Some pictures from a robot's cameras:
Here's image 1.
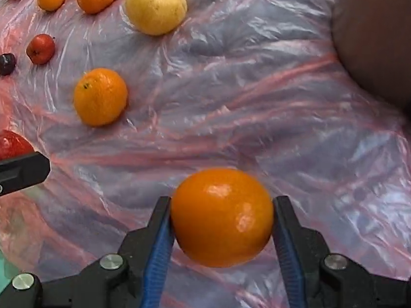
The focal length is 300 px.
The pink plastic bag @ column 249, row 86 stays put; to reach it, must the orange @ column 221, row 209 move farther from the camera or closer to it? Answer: Farther
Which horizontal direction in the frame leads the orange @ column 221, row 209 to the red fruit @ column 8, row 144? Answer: Left
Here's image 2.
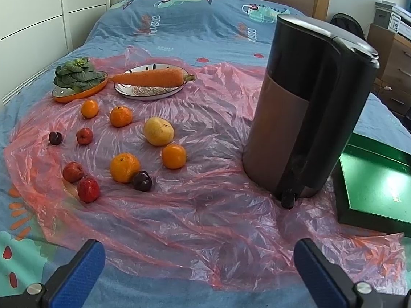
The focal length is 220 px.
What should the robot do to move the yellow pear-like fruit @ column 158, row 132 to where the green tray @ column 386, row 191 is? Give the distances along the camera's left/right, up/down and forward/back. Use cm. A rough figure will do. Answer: Right: 42cm, then down: 10cm, then back: 4cm
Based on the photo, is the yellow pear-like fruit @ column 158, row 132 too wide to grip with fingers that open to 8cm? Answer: No
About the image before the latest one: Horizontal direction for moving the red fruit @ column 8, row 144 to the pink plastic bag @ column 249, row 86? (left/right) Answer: Right
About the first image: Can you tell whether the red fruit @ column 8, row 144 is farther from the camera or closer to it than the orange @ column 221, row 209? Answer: Farther
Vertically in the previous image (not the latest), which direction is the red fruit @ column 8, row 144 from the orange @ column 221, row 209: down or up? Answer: Up
